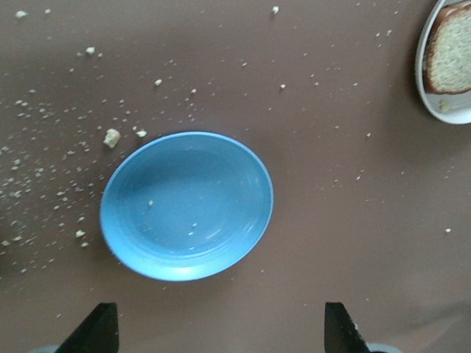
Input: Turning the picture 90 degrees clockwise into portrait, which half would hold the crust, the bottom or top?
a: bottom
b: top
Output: a
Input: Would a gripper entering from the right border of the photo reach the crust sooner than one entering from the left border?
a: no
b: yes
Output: b
